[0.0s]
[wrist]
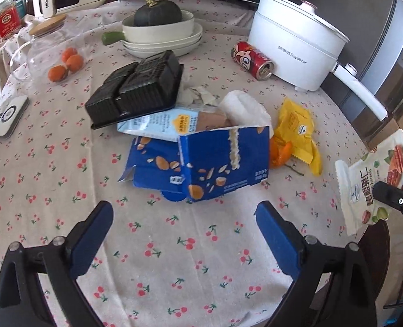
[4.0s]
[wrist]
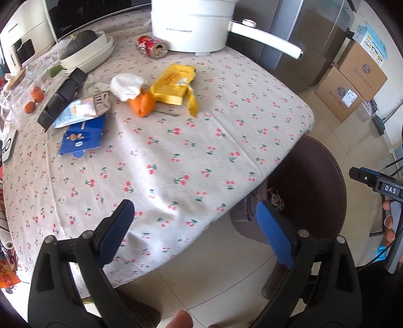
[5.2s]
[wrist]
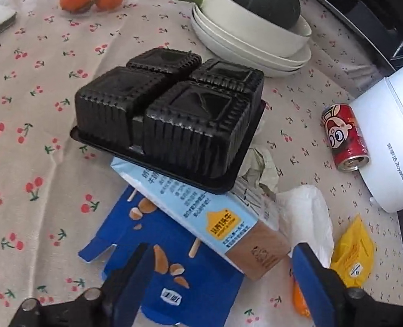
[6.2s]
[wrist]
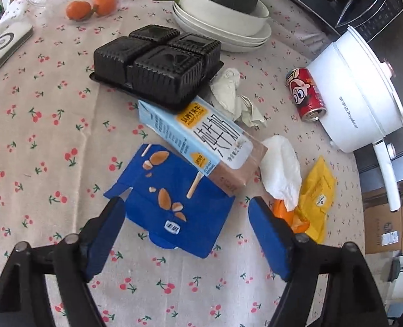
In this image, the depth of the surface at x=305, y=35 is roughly 0.350 m.
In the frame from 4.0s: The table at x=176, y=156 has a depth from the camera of 0.202 m.
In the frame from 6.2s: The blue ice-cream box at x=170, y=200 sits 0.157 m from the camera.
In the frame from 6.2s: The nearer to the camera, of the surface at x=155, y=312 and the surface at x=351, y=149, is the surface at x=155, y=312.
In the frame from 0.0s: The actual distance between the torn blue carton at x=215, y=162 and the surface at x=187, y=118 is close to 0.054 m.
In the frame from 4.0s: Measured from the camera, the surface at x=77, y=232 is 0.155 m away.
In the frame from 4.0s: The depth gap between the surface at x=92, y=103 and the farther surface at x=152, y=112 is 0.051 m.
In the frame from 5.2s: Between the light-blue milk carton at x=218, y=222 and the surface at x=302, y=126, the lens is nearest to the light-blue milk carton at x=218, y=222.
